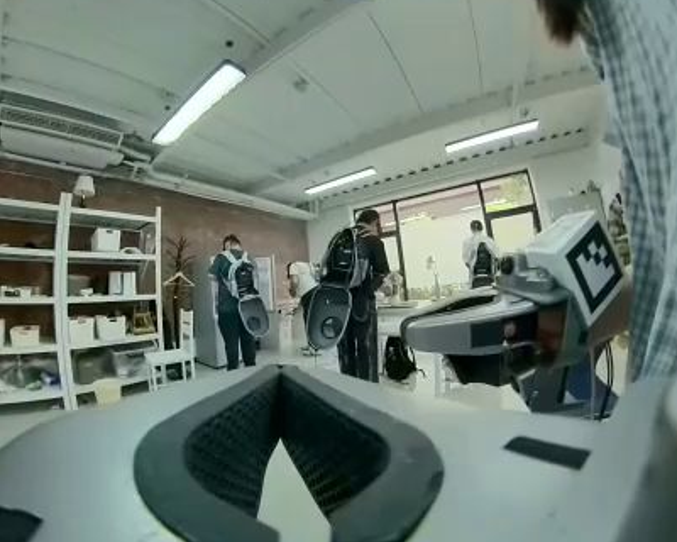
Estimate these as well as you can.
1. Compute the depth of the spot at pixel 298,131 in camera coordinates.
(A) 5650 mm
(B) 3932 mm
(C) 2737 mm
(C) 2737 mm
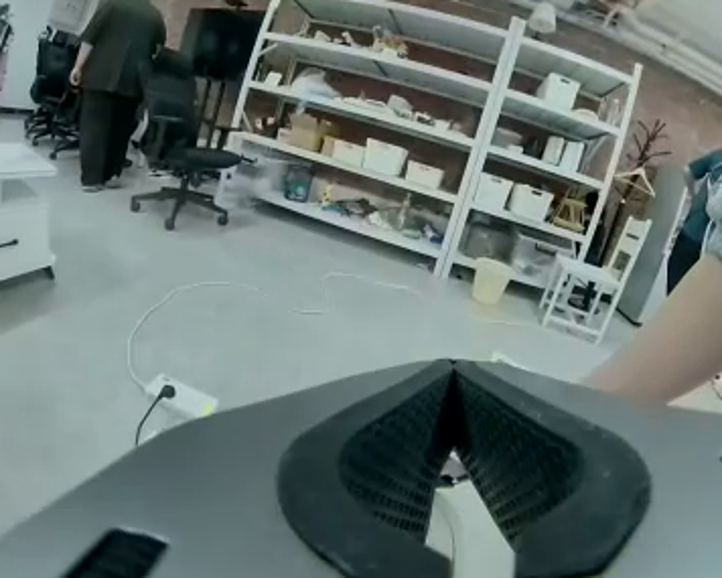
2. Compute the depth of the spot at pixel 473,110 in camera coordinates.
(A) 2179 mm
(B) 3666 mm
(A) 2179 mm
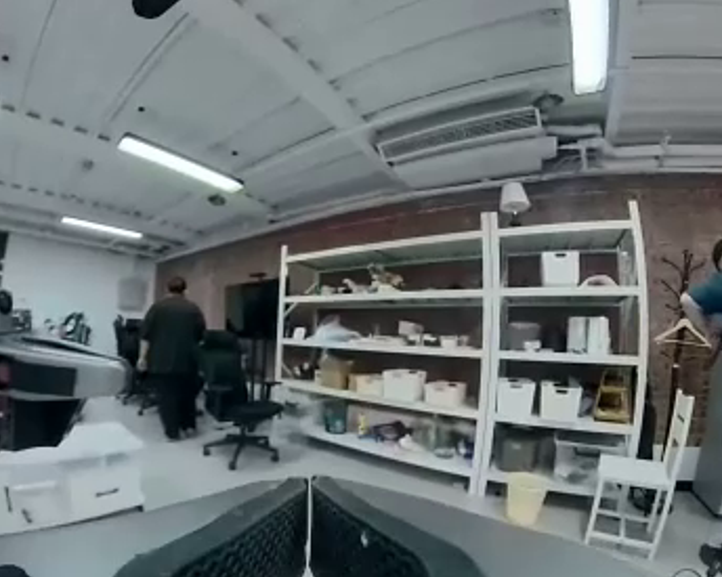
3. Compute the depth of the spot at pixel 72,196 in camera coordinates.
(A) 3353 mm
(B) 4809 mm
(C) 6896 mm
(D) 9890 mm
(A) 3353 mm
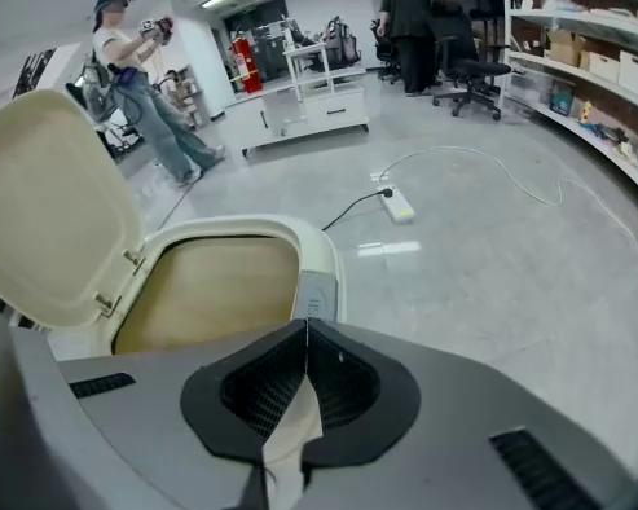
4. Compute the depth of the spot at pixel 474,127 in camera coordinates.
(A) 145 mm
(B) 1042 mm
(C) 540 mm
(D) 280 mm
(B) 1042 mm
